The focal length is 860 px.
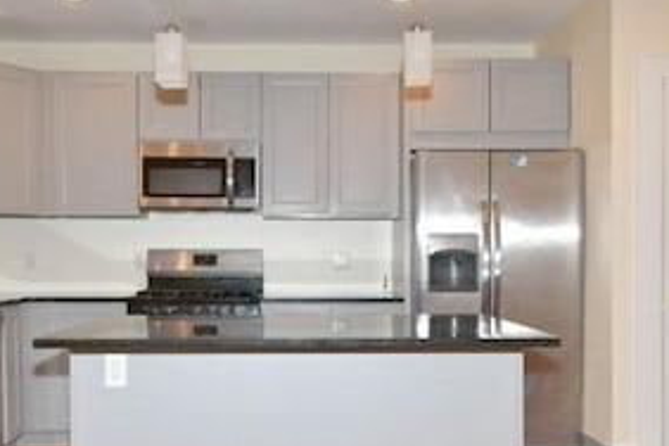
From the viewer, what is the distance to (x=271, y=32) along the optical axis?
17.9ft

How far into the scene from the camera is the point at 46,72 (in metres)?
5.34

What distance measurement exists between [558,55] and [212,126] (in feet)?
6.98

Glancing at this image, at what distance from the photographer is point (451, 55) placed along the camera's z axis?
5.77 meters

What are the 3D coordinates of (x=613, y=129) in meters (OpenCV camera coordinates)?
(1.40, -0.46, 4.65)

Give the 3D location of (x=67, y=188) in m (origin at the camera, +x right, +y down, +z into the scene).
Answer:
(-1.67, -0.21, 5.28)

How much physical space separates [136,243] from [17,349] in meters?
1.08

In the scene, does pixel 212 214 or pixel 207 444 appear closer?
pixel 207 444

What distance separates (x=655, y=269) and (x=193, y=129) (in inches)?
108

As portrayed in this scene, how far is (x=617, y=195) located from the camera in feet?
15.1

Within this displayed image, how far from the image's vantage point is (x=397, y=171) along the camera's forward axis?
543 centimetres

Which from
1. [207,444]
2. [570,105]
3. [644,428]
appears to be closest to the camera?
[207,444]

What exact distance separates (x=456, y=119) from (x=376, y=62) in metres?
0.82

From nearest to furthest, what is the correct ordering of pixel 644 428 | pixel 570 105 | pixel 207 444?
pixel 207 444 → pixel 644 428 → pixel 570 105

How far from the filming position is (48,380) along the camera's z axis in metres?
5.09

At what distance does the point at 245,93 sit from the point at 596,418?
279cm

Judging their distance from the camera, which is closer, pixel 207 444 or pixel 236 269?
pixel 207 444

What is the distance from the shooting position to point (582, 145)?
5.12m

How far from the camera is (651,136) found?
461 centimetres

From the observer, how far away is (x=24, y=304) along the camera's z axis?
504 centimetres

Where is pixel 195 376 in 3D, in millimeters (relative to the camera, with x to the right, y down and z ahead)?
(-463, 509, 2790)

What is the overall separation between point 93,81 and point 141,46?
46 cm

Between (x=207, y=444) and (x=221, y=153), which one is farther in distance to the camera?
(x=221, y=153)
